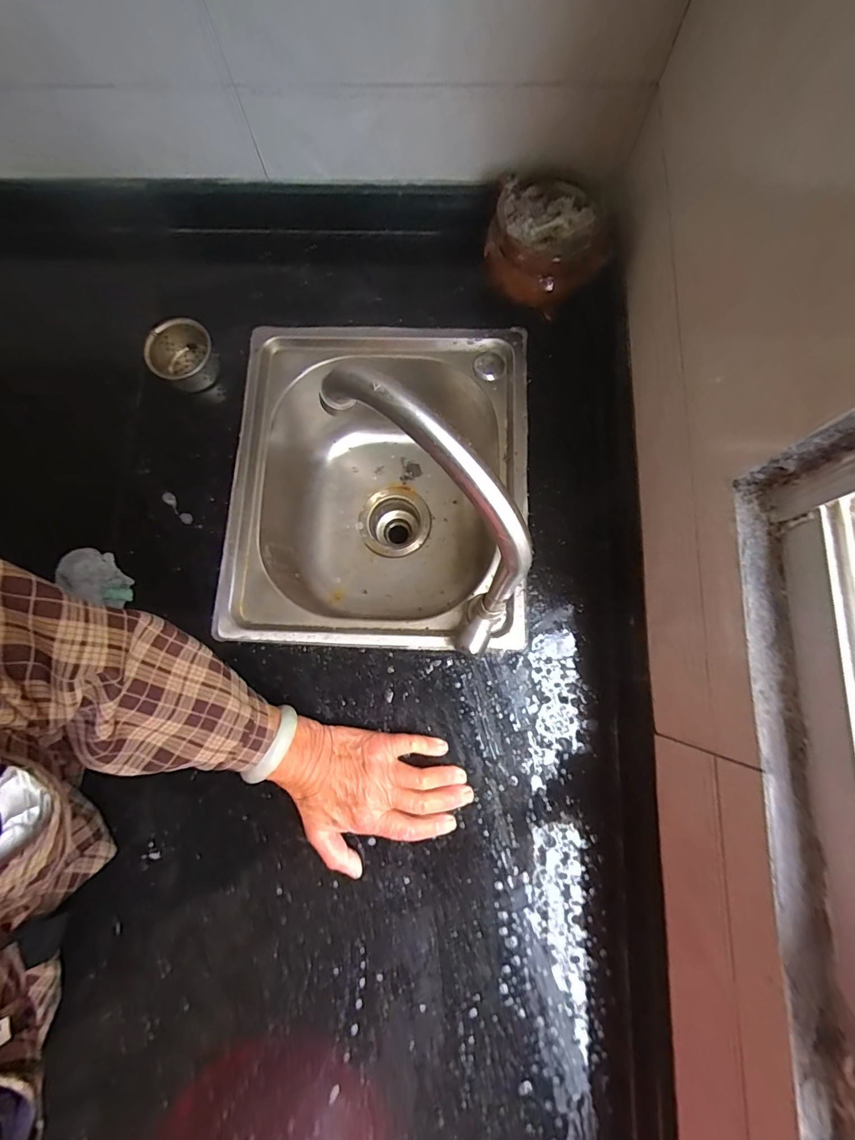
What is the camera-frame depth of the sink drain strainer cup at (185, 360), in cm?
52.0
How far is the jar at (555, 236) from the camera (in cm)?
51.4
